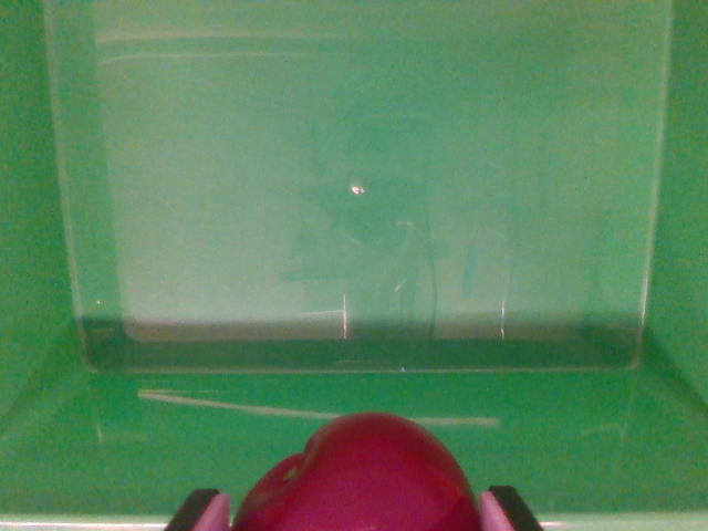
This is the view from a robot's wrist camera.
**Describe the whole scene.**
The view looks down into a green plastic bin with a smooth, shiny bottom that reflects some light. At the lower edge, a glossy dark red rounded object sits between two gripper fingers with pink and black parts. Nothing else is in the bin.

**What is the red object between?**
The two gripper fingers.

**Work out which of the point at (168, 52) and the point at (117, 506) is closer to the camera.**
point at (117, 506)

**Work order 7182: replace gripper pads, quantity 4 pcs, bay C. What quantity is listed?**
The quantity listed is 4 pcs.

**distance camera the green plastic bin at (332, 199)
Answer in mm. Digits only.**
394

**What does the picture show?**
A gripper holds a shiny, dark red, rounded object over an otherwise empty green bin.

